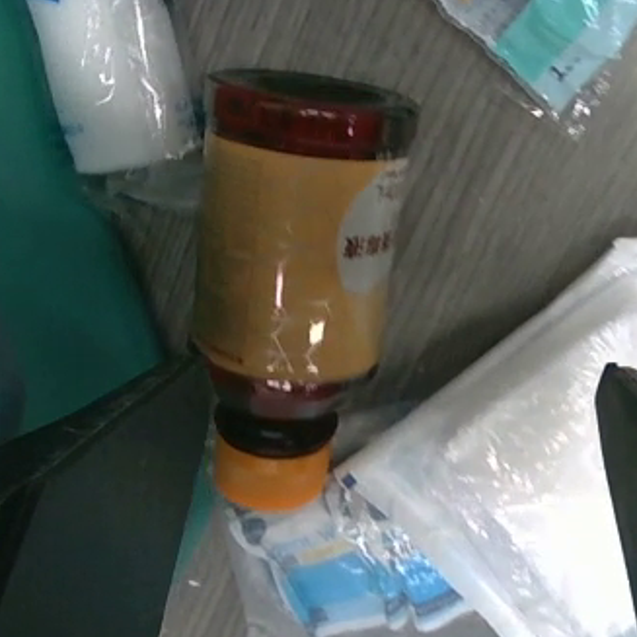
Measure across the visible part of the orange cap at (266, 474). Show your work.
Actual span ~ 2.7 cm
Edges: (215, 471), (326, 479)
Span in the image = sqrt((326 - 215)**2 + (479 - 471)**2) = 111 px
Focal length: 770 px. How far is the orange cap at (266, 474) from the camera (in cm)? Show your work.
Depth = focal length * actual span / span in the image = 770 * 2.7 / 111 = 18.7 cm
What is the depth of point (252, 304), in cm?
15.5
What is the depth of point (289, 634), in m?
0.239
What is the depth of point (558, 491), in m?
0.197
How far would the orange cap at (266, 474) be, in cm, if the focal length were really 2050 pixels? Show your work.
Depth = focal length * actual span / span in the image = 2050 * 2.7 / 111 = 49.9 cm
